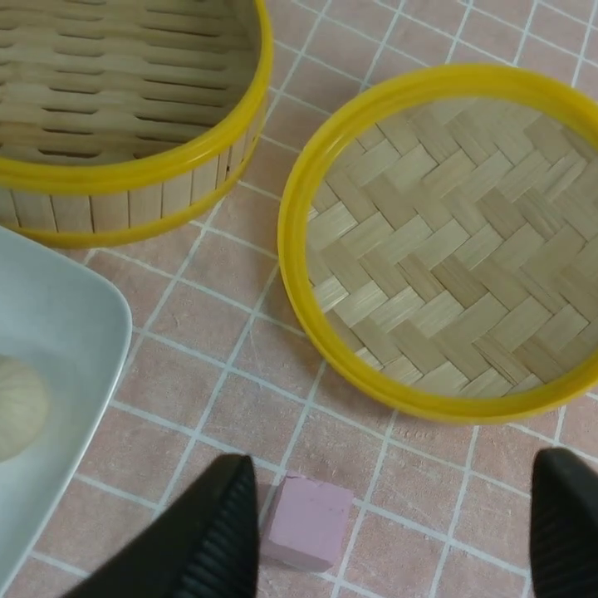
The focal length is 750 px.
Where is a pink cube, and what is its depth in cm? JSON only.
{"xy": [310, 507], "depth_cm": 36.0}
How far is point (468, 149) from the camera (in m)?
0.476
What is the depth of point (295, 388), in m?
0.421
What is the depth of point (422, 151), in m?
0.476
